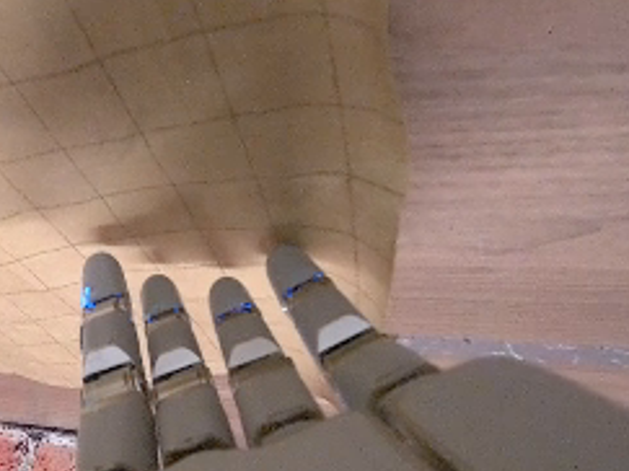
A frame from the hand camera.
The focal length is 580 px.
How far from the camera would you say point (625, 86) is?
15.1 cm.
Figure out the depth difference between point (11, 443) and the closer point (454, 97)
32.9 cm.
If I'm looking through this camera, how far away is point (102, 55)?
11.3 cm.
Given point (55, 172) and point (506, 153), return the one closer to the camera.
Point (55, 172).
